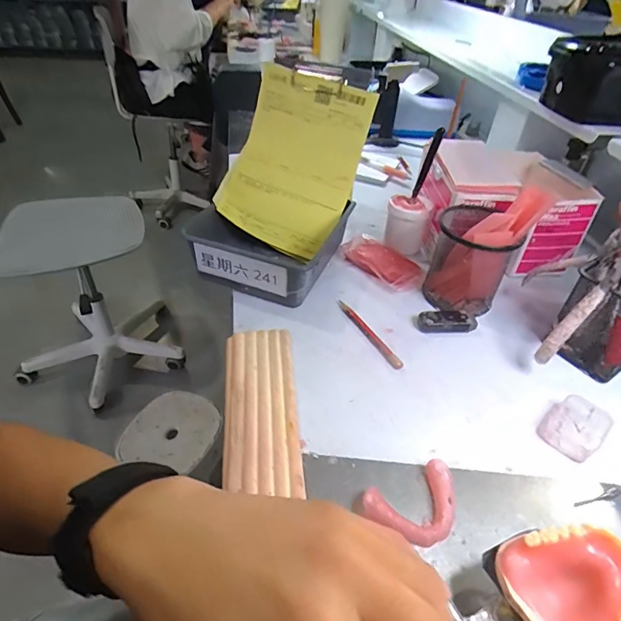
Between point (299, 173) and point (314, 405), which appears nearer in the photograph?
point (314, 405)

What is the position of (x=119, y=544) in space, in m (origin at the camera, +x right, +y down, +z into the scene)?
(-0.082, 0.100, 0.184)

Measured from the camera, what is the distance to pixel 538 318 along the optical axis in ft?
1.64

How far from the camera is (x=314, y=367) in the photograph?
42.1 cm

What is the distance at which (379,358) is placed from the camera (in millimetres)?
432

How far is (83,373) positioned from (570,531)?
156.8 centimetres

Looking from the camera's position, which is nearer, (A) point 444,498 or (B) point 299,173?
(A) point 444,498

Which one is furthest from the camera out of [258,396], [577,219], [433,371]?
[577,219]

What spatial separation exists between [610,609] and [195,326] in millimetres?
1536

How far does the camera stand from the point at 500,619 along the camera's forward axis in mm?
248

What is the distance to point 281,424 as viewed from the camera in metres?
0.36

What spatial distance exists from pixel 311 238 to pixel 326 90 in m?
0.17

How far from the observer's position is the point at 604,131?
0.51 meters

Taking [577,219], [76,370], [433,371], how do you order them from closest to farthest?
[433,371] → [577,219] → [76,370]

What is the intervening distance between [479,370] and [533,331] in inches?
3.98

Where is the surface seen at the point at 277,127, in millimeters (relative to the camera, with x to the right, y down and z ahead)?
(-42, -229, 541)

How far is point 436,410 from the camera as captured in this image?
0.39 m

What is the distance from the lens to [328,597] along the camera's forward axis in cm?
14.3

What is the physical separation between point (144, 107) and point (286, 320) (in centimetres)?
199.1

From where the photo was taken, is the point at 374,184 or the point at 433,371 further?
the point at 374,184

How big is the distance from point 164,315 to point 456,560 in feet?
4.94

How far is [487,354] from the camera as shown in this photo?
447 mm

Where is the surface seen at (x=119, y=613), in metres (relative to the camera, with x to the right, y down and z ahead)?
(-0.183, 0.290, 0.413)
